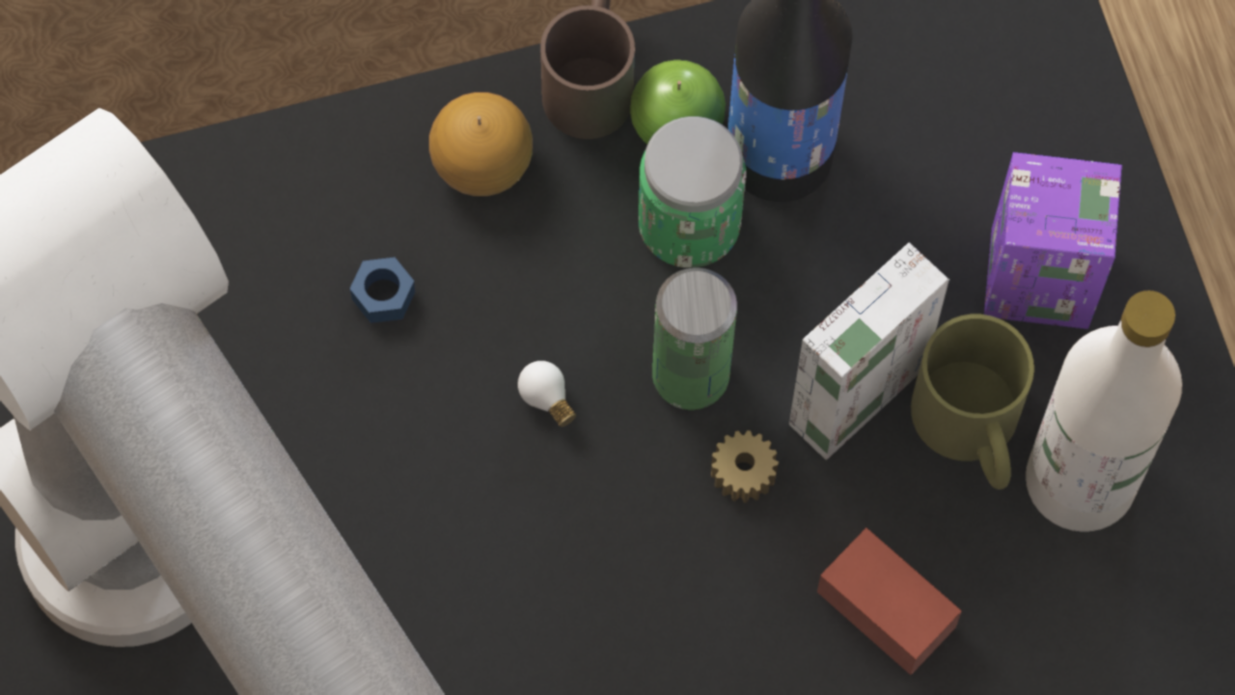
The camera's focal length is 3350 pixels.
the block at pixel x=889, y=600 distance to camera:
222 cm
the box at pixel x=1053, y=240 distance to camera:
222 cm
point x=913, y=361 distance to camera:
227 cm
the mug at pixel x=973, y=392 distance to camera:
231 cm
the bulb at pixel x=545, y=391 distance to camera:
228 cm
point x=280, y=501 distance to camera:
160 cm
estimated depth of point x=468, y=131:
231 cm
